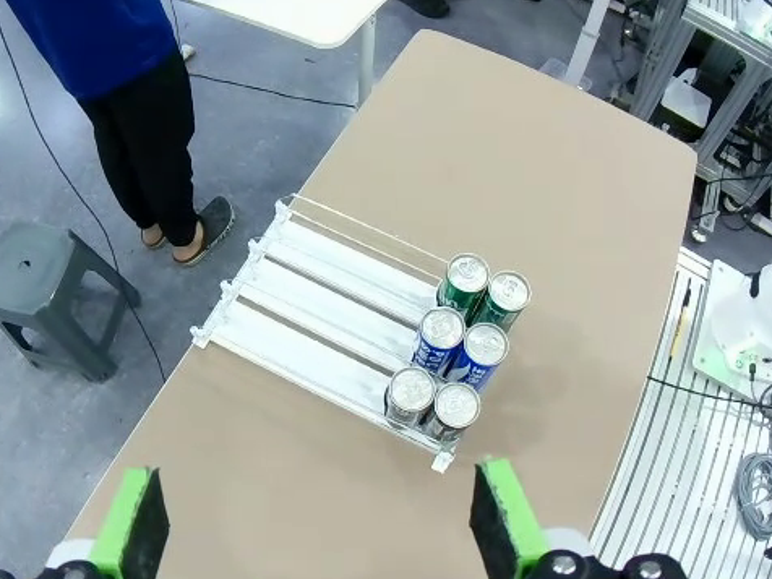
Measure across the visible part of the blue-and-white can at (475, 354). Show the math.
Real size ≈ 4.8 cm
Opposite edges: (461, 347), (499, 366)
Size in pixels = √((499 - 461)² + (366 - 347)²) = 42 px
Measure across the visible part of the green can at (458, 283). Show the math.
Real size ≈ 5.0 cm
Opposite edges: (444, 277), (483, 294)
Size in pixels = √((483 - 444)² + (294 - 277)²) = 43 px
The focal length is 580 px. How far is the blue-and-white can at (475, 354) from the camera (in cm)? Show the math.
Depth = focal length · real size / size in pixels = 580 · 4.8 / 42 = 66.3 cm
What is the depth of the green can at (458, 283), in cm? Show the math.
Depth = focal length · real size / size in pixels = 580 · 5.0 / 43 = 67.4 cm
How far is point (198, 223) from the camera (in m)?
1.819
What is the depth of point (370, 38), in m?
1.365
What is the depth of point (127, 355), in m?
1.733
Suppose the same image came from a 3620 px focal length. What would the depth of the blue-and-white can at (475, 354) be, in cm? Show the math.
Depth = focal length · real size / size in pixels = 3620 · 4.8 / 42 = 413.7 cm
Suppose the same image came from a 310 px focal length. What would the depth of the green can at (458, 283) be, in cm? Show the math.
Depth = focal length · real size / size in pixels = 310 · 5.0 / 43 = 36.0 cm
